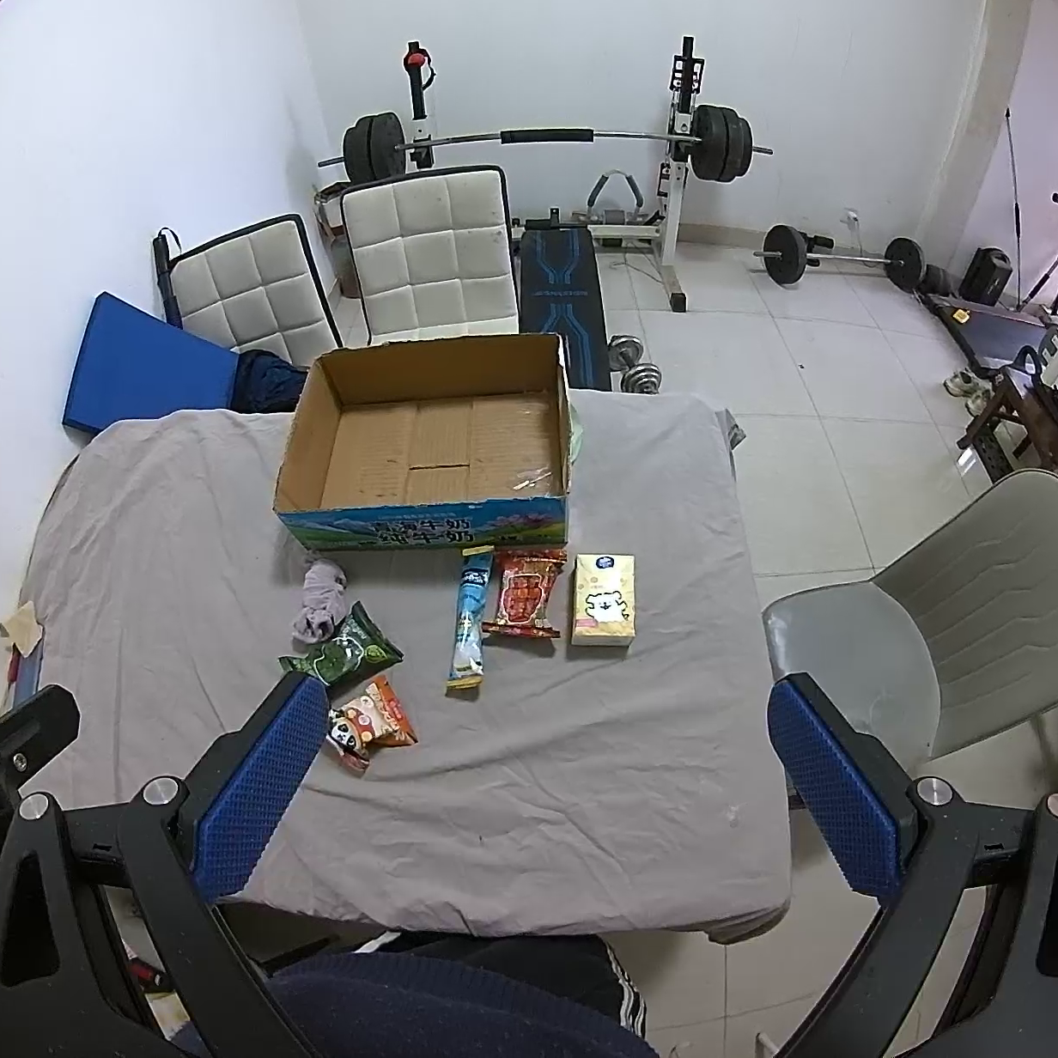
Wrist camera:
Between the grey-sheeted table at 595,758 and the orange panda packet at 372,721, how far is it (mm)? No need to be exact. Answer in JSON.

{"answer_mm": 238}

Between the green snack bag at 342,653 and the blue tube pack at 471,621, how far is it (mm)? No need to be exact. Answer in JSON.

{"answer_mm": 152}

Between the grey chair at 964,621 and the yellow carton at 604,601, how far is it (mm)? No need to be exact. Answer in JSON.

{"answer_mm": 733}

Between the empty cardboard box at 432,445 and the lilac sock at 318,601, how far is it (mm)? No need to be exact. Answer in JSON.

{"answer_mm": 269}

Between the red packet at 526,595 and the barbell bench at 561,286, how far is it (mm)? No need to be exact. Answer in JSON.

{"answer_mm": 1550}

Let me know whether the yellow carton exceeds 30mm in width. Answer in JSON.

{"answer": true}

